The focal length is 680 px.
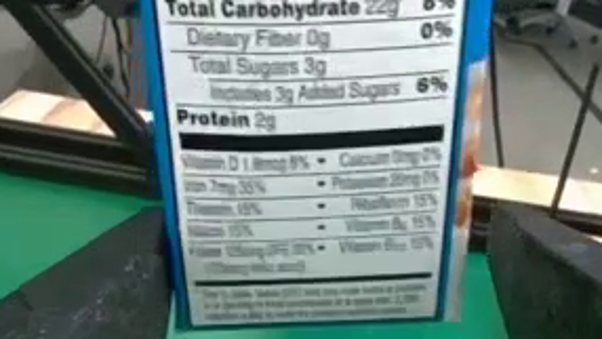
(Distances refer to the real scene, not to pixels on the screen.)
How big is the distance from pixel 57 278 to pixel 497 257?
0.06 metres

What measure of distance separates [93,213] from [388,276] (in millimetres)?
474

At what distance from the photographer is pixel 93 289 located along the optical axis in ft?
0.25

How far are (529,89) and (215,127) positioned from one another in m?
3.61

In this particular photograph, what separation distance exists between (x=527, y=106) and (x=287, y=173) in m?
3.35

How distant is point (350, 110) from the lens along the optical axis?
0.09 meters

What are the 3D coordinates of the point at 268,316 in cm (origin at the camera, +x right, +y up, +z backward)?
(-0.5, -2.1, -10.2)

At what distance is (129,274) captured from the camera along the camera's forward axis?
8.1cm

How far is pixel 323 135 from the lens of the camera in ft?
0.29

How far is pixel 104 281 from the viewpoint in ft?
0.25

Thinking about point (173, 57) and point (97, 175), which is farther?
point (97, 175)

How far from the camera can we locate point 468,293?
20.22 inches

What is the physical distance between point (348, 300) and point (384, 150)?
2.4 centimetres

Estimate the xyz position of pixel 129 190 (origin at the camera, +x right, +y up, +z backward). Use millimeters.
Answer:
(-142, -17, -566)

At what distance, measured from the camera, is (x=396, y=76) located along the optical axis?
0.09 m

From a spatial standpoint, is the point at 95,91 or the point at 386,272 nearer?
the point at 386,272

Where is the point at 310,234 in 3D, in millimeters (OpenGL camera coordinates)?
(1, -9, -95)

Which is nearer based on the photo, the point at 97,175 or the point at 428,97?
the point at 428,97

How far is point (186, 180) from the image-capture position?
0.301ft

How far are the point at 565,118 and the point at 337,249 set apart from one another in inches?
128.90

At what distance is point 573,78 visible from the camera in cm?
357.2
